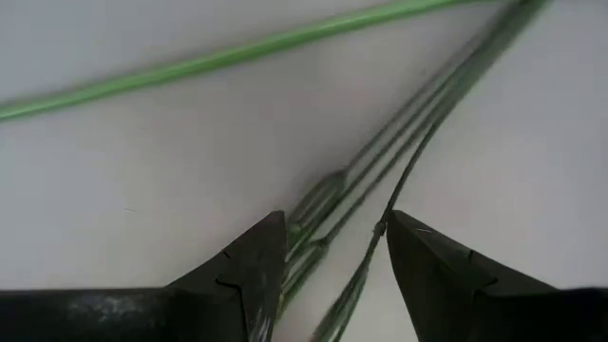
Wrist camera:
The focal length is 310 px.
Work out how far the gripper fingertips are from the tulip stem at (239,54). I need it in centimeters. 6.5
